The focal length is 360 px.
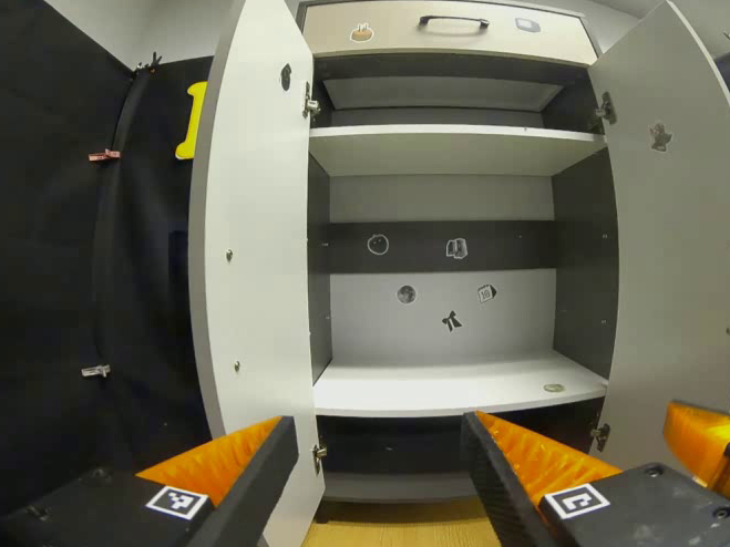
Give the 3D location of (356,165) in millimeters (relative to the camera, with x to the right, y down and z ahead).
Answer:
(-19, -240, 665)

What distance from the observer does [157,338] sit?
3.113 ft

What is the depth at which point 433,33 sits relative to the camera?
472 millimetres

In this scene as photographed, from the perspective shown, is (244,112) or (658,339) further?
(658,339)

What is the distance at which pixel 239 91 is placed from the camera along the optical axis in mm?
259

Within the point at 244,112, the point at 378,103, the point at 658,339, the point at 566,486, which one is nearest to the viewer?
the point at 566,486

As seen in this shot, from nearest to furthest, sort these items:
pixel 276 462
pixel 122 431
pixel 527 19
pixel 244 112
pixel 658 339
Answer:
pixel 276 462, pixel 244 112, pixel 658 339, pixel 527 19, pixel 122 431

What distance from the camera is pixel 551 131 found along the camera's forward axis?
465 mm

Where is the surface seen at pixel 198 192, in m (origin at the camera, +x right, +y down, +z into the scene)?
(-0.120, -0.064, 0.228)

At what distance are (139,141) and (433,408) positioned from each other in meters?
1.21

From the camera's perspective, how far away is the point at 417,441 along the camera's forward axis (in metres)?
0.66

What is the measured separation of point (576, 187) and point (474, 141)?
24.7 centimetres

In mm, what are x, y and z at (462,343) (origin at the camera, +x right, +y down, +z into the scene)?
(212, 177, 743)

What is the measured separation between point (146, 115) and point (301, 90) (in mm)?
880

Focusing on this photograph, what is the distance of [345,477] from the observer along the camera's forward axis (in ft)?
1.74

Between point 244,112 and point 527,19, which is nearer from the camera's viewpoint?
point 244,112

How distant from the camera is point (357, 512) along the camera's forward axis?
55.0cm

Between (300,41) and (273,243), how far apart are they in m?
0.36

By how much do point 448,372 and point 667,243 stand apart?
45.1cm

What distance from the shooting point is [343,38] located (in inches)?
19.10

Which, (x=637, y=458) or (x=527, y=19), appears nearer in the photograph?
(x=637, y=458)

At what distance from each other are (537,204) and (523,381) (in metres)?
0.45

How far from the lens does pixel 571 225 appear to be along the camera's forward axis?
0.61 meters
